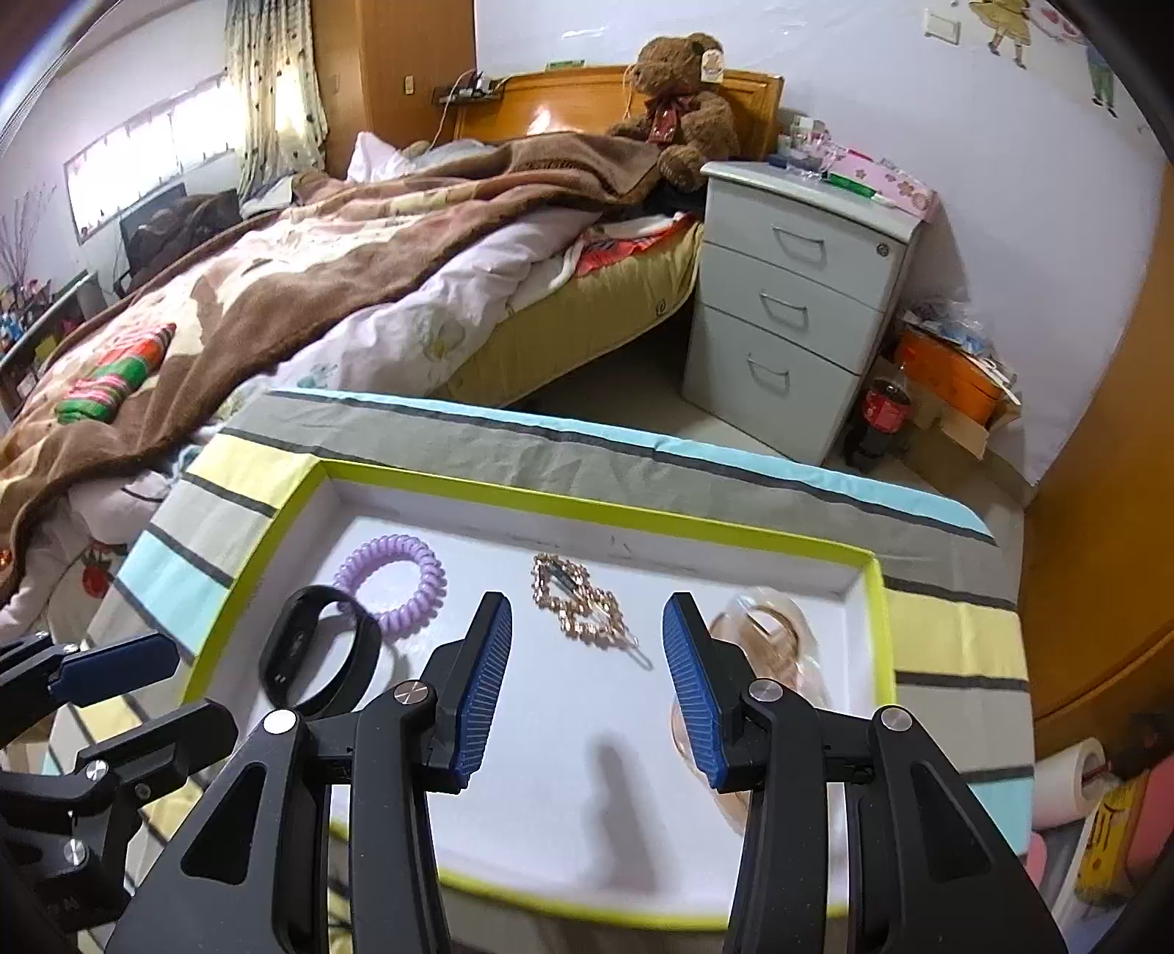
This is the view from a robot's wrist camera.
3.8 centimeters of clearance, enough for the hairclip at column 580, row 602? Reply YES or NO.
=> YES
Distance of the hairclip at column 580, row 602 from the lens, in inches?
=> 7.4
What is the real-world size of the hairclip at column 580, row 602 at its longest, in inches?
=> 2.2
